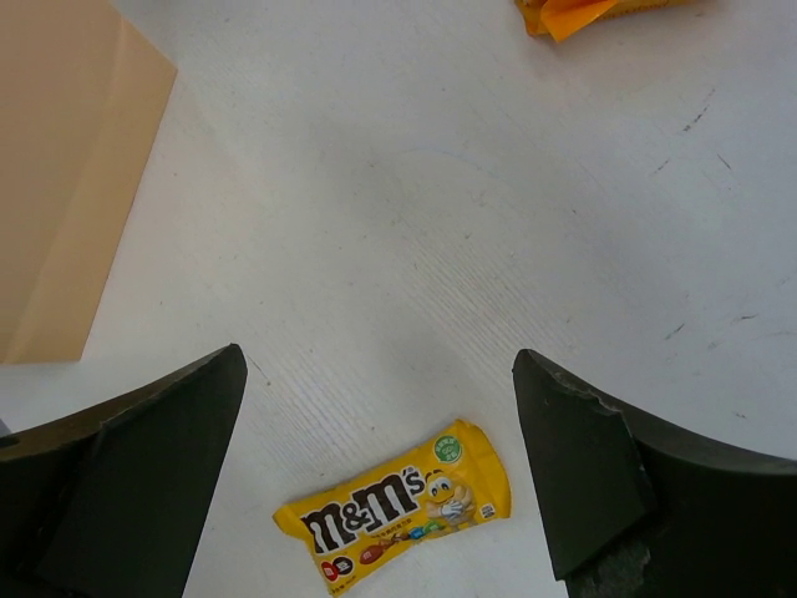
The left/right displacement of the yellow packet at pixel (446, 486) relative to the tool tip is 34 mm right.
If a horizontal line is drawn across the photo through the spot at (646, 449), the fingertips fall above it.
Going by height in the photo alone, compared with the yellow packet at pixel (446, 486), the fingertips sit higher.
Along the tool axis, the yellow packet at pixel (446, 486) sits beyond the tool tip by 16 mm.
